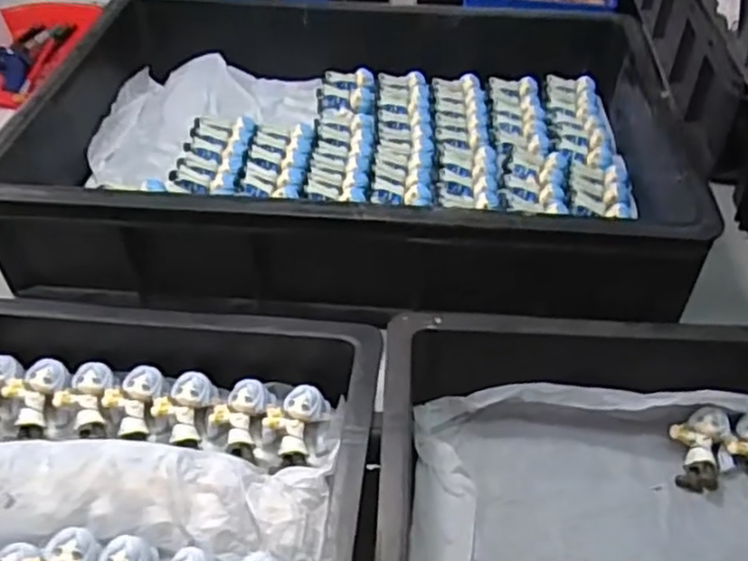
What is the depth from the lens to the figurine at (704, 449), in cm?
50.7
